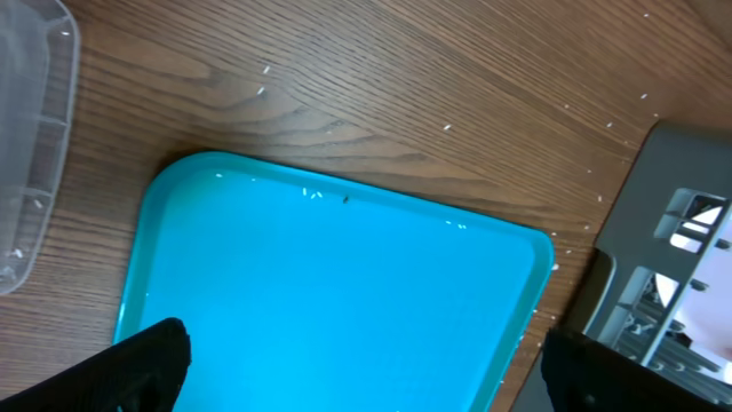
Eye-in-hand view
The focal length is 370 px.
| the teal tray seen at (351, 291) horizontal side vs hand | Left. |
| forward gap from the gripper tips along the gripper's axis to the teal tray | 20.3 centimetres. |
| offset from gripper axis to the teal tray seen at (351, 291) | 1.5 centimetres left, then 14.8 centimetres down. |
